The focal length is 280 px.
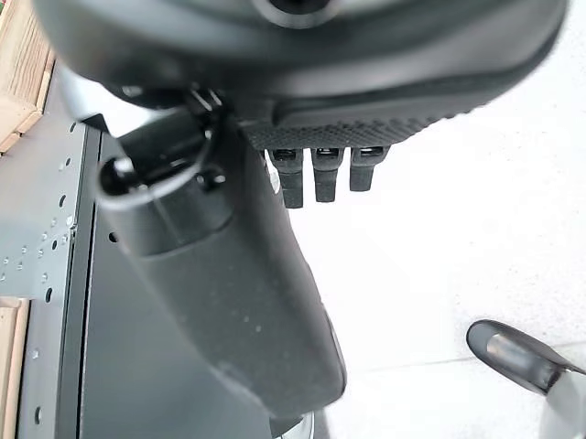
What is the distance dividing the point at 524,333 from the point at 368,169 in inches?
17.21

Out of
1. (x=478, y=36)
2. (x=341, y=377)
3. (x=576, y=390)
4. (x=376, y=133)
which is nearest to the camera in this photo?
(x=478, y=36)

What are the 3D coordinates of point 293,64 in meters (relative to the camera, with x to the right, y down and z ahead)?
(0.000, -0.028, 0.046)

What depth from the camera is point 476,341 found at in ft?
1.41

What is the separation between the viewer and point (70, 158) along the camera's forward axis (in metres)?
0.29

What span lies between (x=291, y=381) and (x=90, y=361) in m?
0.23

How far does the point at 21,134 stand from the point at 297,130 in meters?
0.46

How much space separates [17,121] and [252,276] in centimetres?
47.3

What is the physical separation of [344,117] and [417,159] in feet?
1.71

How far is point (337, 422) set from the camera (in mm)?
494

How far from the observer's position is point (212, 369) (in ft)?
0.26

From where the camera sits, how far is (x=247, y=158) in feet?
0.21

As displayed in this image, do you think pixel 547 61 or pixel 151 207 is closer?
pixel 151 207

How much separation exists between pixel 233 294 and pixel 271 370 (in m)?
0.03

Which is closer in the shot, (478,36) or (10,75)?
(478,36)

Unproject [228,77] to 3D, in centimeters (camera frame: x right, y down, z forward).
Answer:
(-1.1, -2.7, 4.9)

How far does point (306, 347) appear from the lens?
8.5 cm

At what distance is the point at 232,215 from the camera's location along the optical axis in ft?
0.20

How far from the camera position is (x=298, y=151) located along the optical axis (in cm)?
11.4

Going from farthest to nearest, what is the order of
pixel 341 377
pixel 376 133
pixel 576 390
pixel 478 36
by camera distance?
pixel 576 390 → pixel 341 377 → pixel 376 133 → pixel 478 36

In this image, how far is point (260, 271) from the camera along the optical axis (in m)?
0.07

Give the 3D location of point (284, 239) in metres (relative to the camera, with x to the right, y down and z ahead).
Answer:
(-0.002, 0.003, 0.075)

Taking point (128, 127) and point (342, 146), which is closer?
point (128, 127)
